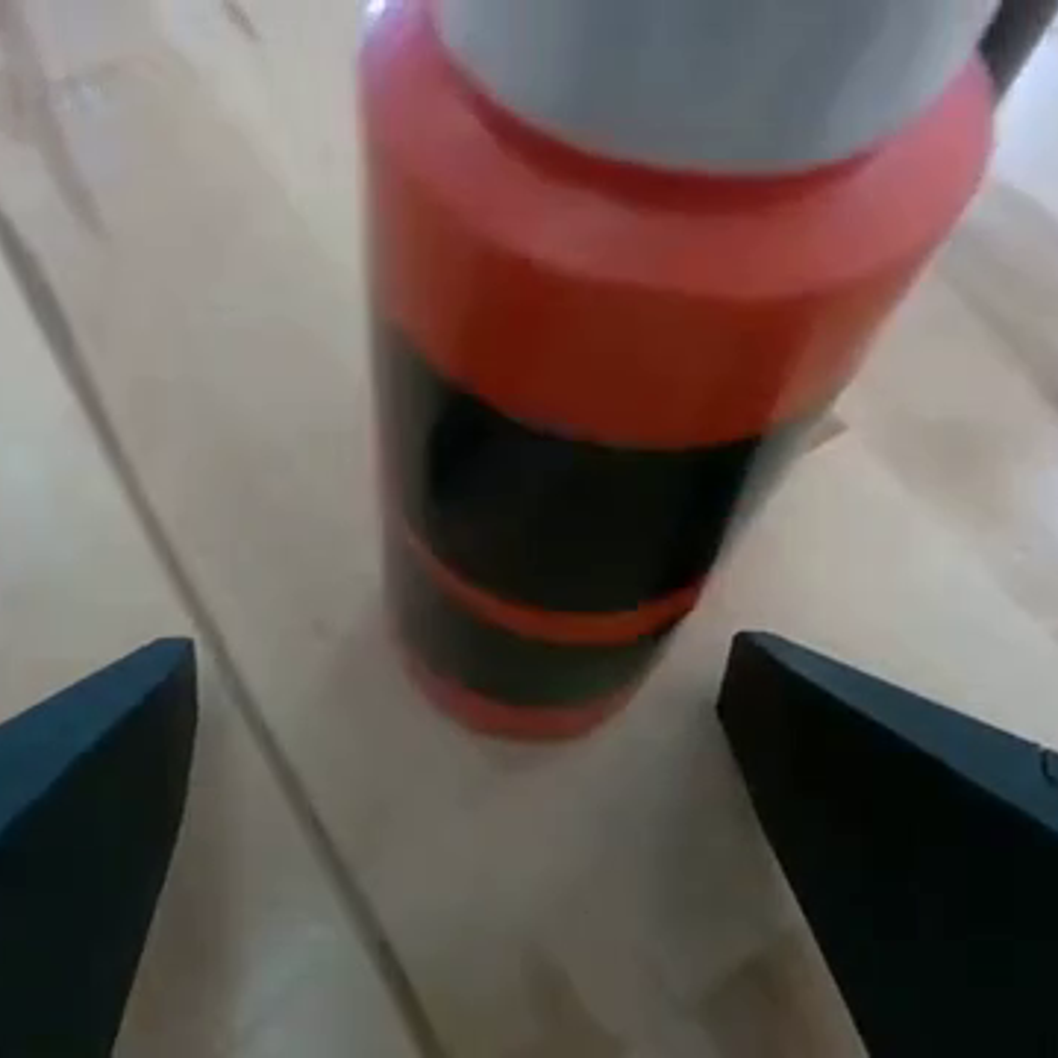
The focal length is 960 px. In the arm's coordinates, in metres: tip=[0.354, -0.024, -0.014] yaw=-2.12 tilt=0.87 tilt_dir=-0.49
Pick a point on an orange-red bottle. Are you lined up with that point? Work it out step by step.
Orange-red bottle: at (639, 383)
Where the gripper would land if lowered straight down: (488, 684)
Offset right in the image: about 0.006 m
Offset up in the image: about -0.008 m, ignoring height (the point only appears above the landing spot because of the viewpoint)
Image right, in the arm's axes = (cos(yaw), sin(yaw)) = (cos(-2.12), sin(-2.12)) = (-0.522, -0.853)
Image up, in the arm's axes = (-sin(yaw), cos(yaw)) = (0.853, -0.522)
Move = offset right * image right + offset up * image up = 0.006 * (-0.522, -0.853) + (-0.008) * (0.853, -0.522) = (-0.010, -0.001) m
New position = tip + move = (0.354, -0.024) + (-0.010, -0.001) = (0.344, -0.025) m
Distance to move = sqrt((-0.010)^2 + (-0.001)^2) = 0.010 m
Lined up (within 0.02 m)? 0.010 < 0.02, so yes
